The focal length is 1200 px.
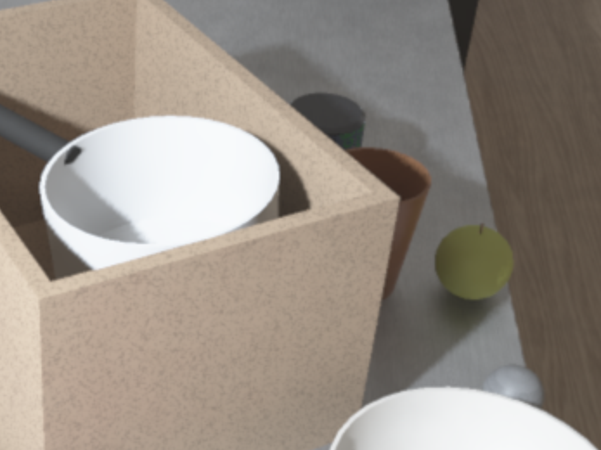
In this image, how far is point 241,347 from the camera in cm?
81.5

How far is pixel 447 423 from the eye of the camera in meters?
0.898

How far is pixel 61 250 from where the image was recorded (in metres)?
0.824

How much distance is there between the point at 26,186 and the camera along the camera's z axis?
1.101m

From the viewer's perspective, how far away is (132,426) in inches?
31.41

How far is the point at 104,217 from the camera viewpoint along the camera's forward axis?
94.5 cm

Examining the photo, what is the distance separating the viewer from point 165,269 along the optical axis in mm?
736
